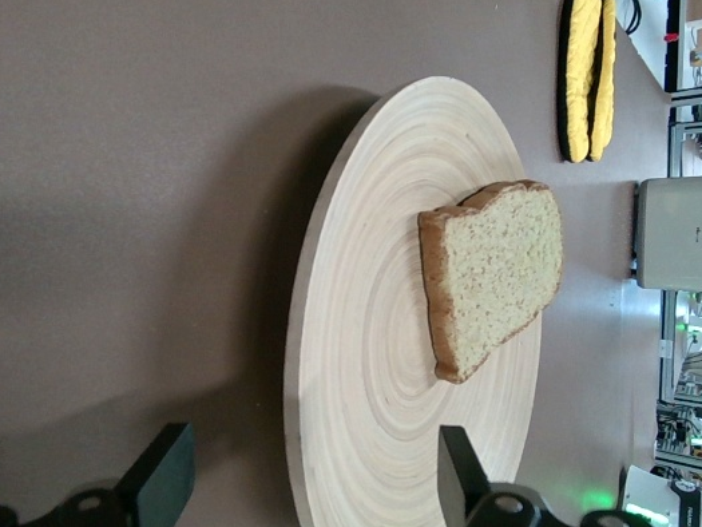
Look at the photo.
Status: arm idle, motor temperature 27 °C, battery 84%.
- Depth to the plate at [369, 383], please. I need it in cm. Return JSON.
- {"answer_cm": 28.8}
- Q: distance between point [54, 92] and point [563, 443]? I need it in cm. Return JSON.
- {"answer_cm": 74.2}
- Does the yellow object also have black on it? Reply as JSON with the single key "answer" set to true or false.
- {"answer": true}
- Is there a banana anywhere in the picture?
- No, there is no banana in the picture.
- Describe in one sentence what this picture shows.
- A slice of bread rests on a round, pale wooden plate on a grey-brown surface, with dark gripper fingers at the bottom edge and a yellow and black object, a silver device and metal framing in the background.
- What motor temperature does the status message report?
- The motor temperature is reported as 27 °C.
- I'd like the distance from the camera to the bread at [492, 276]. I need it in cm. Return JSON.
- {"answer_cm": 35.9}
